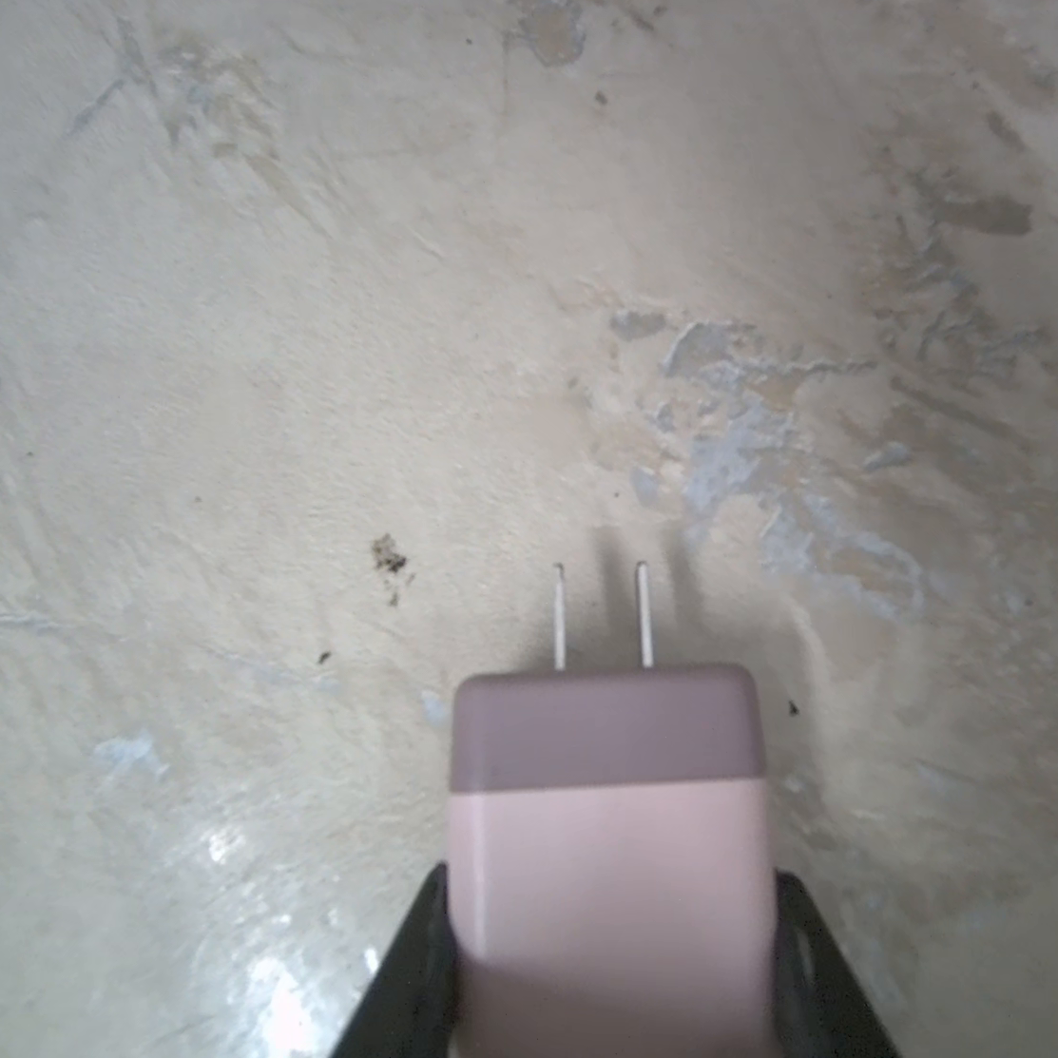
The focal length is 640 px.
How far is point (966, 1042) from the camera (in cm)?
9.6
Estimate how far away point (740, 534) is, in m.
0.118
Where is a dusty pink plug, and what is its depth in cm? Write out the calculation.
Position in the image: (609, 836)
Edge pixels: (449, 840), (767, 829)
Size in pixels = √((767 − 449)² + (840 − 829)²) = 318 px
True size ≈ 4.1 cm
Depth = focal length × true size / size in pixels = 640 × 4.1 / 318 = 8.3 cm
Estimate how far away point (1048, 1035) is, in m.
0.096
